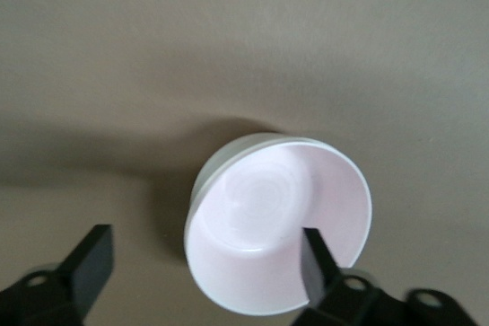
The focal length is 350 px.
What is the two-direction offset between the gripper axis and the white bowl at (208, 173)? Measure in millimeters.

You'd move 2 mm left and 27 mm up.

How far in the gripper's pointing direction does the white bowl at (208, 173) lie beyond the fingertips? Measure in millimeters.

Around 40 mm forward.

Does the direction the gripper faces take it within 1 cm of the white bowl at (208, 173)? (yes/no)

No

